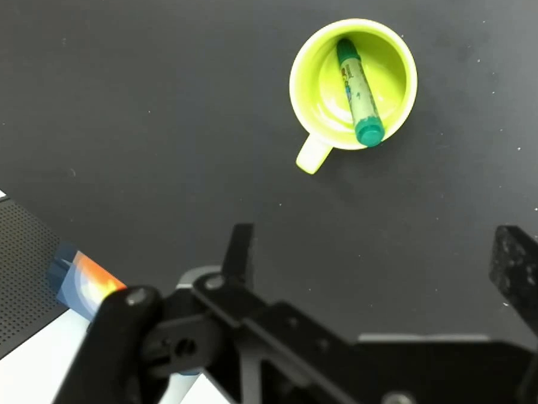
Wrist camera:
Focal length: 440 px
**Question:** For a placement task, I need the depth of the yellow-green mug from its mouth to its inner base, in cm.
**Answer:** Roughly 9.2 cm

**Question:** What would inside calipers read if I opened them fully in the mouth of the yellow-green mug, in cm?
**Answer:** Roughly 7.8 cm

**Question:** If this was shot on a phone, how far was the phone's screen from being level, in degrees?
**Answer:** Roughly 23°

